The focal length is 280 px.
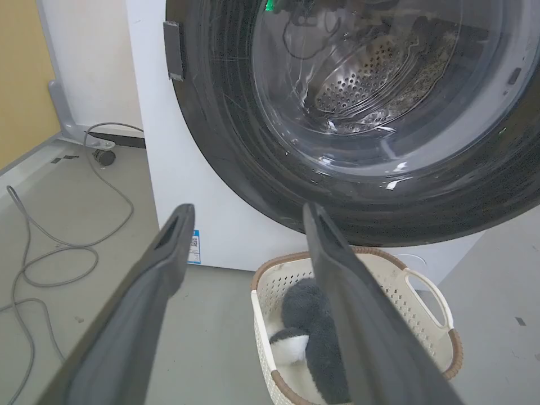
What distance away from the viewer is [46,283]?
56.3 cm

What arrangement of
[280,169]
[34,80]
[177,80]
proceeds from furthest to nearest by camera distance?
[34,80] → [280,169] → [177,80]

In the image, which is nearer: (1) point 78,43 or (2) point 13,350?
(2) point 13,350

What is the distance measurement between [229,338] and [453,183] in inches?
18.42

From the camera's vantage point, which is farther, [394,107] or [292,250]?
[292,250]

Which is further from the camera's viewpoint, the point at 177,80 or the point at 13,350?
the point at 13,350

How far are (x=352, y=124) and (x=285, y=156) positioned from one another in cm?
12.5

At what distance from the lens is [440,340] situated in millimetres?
436

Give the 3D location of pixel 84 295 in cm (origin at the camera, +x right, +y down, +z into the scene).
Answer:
(-39.0, 19.6, 55.4)

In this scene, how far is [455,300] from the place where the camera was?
2.176 feet

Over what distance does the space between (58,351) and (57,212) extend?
1.364ft

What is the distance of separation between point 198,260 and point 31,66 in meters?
0.78

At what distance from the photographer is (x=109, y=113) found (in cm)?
94.9

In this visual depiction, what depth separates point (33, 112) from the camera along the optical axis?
2.549 ft

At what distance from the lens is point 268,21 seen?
1.099 feet

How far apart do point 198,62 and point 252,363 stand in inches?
19.56

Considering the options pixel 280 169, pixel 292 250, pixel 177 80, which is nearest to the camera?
pixel 177 80

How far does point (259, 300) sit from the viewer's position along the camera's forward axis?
0.48m

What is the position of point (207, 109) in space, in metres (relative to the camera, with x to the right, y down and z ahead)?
(-0.083, -0.122, 0.356)

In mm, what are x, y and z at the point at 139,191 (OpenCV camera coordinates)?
(-407, -33, 831)

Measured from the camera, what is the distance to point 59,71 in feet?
2.80

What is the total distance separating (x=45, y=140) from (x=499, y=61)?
1.15 m

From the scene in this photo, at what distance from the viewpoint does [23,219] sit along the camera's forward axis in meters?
0.69
